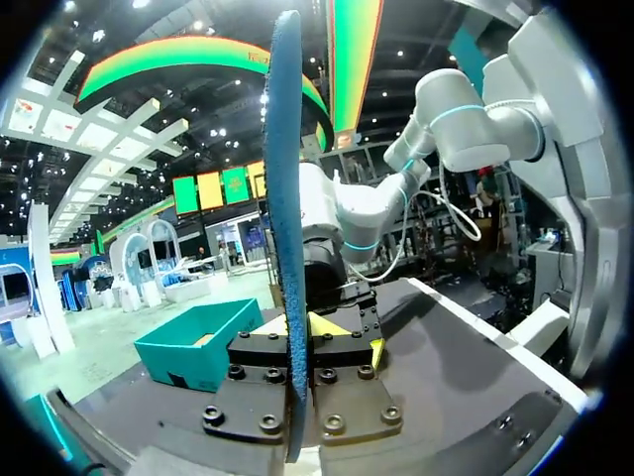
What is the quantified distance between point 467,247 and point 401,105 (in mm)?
5706

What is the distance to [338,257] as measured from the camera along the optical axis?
27.9cm

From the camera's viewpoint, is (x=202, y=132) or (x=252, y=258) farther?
(x=252, y=258)

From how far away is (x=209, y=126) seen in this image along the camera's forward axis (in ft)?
16.374

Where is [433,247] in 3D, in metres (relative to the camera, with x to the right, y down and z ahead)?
(1.566, 0.126, 2.346)

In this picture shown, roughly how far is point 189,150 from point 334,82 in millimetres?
4850

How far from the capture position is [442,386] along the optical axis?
0.246 metres

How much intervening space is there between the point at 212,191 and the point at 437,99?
700.2 cm

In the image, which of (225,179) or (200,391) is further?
(225,179)

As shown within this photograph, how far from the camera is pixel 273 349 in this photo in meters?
0.073

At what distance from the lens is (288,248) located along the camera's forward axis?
0.059 meters

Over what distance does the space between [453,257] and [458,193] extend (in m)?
1.007

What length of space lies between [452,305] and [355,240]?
42.2 cm

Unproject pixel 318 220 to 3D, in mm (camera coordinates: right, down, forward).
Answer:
(12, -24, 303)

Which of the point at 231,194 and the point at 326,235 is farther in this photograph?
the point at 231,194

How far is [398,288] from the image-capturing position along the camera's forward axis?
828 millimetres

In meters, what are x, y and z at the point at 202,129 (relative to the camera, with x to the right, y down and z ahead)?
(-3.183, -3.192, 5.018)

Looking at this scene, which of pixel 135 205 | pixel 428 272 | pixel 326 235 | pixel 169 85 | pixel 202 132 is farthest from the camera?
pixel 135 205

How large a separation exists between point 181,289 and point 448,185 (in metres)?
5.663

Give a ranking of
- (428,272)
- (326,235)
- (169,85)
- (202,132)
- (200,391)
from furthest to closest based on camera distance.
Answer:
(202,132) → (169,85) → (428,272) → (200,391) → (326,235)

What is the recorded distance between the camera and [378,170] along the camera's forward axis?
87.30 inches

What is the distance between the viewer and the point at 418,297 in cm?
67.4

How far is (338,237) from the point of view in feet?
1.045
